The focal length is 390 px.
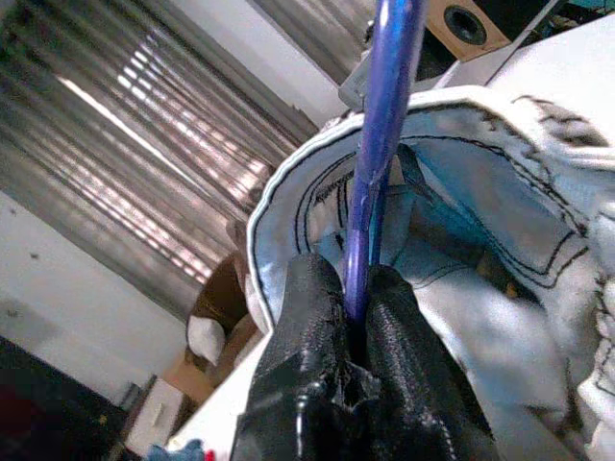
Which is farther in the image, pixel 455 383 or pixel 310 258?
pixel 310 258

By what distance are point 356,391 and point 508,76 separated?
0.760 m

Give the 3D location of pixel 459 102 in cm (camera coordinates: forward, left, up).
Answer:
(9.6, -3.9, 3.2)

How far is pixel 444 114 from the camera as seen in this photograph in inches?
3.99

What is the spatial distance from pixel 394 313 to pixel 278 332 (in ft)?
0.068

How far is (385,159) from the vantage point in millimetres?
69

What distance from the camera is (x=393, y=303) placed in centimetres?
7.1

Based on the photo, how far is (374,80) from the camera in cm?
6.4

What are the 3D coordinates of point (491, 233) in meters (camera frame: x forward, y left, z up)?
(0.161, -0.078, -0.002)

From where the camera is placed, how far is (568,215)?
0.105 metres

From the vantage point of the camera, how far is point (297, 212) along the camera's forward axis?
154 millimetres

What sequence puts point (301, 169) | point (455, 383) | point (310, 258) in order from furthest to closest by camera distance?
1. point (301, 169)
2. point (310, 258)
3. point (455, 383)

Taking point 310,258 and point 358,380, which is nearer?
point 358,380

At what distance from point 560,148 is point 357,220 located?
5.0cm

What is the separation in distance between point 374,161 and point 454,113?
0.044 meters

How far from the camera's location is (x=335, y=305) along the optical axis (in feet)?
0.231

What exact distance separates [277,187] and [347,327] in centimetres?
7.7

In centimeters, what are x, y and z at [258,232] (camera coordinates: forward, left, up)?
(15.6, 1.9, -0.2)

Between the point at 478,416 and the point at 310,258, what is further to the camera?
the point at 310,258

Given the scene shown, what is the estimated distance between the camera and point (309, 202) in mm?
153

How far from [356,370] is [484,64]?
0.900 m

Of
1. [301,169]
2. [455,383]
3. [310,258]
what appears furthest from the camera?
[301,169]

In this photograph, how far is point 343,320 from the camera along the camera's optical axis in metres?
0.070
